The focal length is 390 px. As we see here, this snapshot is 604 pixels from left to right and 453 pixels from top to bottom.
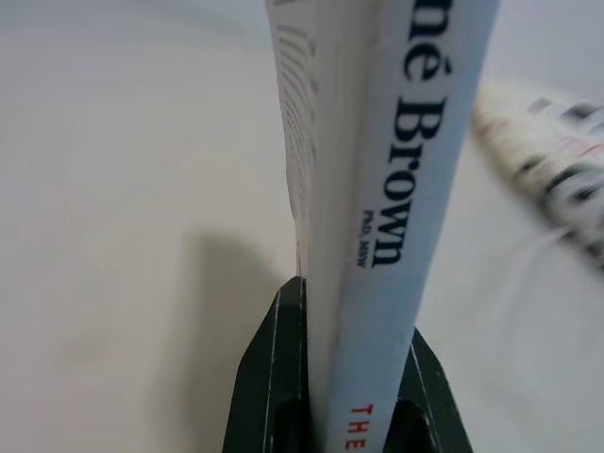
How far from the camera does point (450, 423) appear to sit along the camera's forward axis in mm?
62

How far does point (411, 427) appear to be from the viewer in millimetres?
64

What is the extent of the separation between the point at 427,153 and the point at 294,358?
43 millimetres

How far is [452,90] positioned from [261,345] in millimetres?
53

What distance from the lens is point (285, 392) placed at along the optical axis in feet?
0.209

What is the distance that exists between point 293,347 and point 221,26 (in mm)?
934

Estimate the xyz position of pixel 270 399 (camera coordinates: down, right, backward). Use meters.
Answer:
(0.029, -0.006, -0.063)

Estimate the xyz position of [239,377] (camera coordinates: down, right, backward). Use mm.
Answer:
(26, -11, -66)

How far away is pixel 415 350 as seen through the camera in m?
0.073

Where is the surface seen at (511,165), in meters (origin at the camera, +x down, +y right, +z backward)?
(-0.094, 0.329, -0.605)

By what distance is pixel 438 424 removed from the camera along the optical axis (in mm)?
61

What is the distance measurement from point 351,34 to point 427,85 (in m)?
0.010

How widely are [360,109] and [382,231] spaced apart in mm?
16

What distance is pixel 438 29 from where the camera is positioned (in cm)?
4.3

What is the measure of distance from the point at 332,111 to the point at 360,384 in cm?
4.0

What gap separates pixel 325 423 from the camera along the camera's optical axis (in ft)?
0.199

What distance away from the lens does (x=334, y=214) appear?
0.172ft

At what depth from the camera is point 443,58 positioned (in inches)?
1.71
